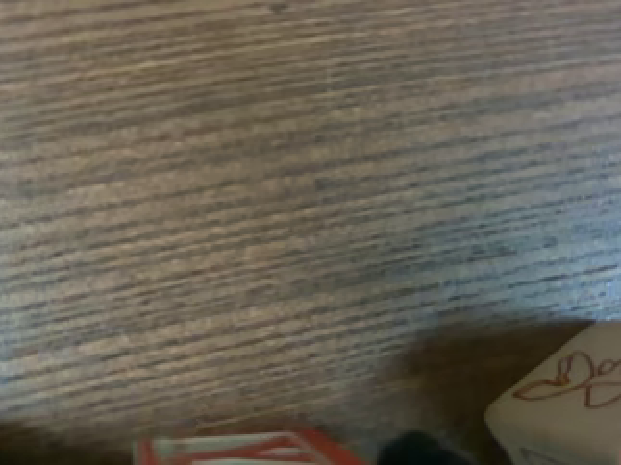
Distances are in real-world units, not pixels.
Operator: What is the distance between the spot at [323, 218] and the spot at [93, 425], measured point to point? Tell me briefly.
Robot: 5 centimetres or so.
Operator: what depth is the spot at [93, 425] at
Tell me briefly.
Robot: Approximately 10 centimetres.
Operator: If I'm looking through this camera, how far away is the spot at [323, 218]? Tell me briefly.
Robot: Roughly 12 centimetres.
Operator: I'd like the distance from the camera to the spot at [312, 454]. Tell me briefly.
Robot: 9 centimetres, roughly.
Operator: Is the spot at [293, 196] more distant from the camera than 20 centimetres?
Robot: No
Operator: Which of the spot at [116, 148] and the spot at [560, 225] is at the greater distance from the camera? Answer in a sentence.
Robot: The spot at [560, 225] lies farther out.
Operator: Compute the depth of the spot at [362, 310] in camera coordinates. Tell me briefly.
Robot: About 12 centimetres from the camera.
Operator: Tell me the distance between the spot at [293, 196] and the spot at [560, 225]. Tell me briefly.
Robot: About 5 centimetres, straight-line.
